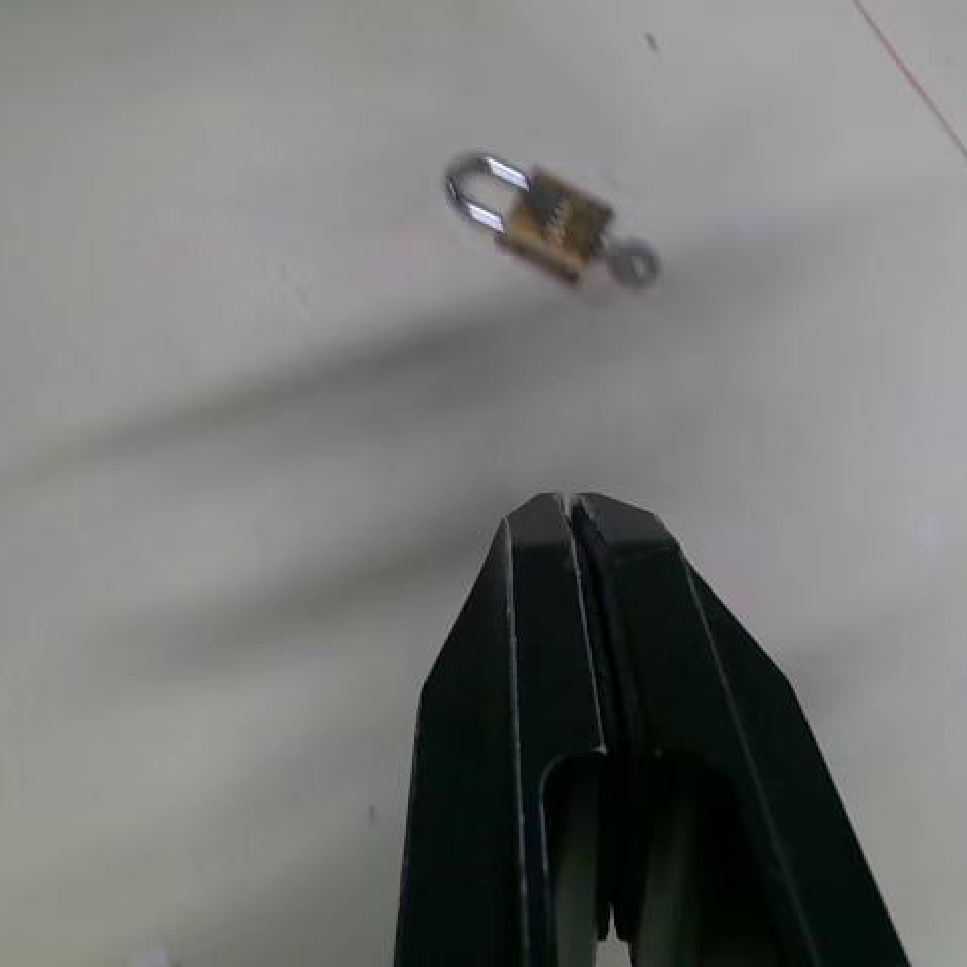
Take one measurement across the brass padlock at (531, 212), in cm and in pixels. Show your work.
Real span ≈ 5.9 cm
Endpoints: (448, 169), (654, 277)
Apparent span = √((654 − 448)² + (277 − 169)²) = 233 px
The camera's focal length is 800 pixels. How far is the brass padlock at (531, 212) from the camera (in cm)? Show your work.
Distance from the camera = focal length × real span / apparent span = 800 × 5.9 / 233 = 20.3 cm
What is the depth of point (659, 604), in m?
0.07
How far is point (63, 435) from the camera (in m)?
0.16
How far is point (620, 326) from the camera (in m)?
0.19
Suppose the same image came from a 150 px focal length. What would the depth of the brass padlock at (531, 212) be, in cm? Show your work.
Distance from the camera = focal length × real span / apparent span = 150 × 5.9 / 233 = 3.8 cm
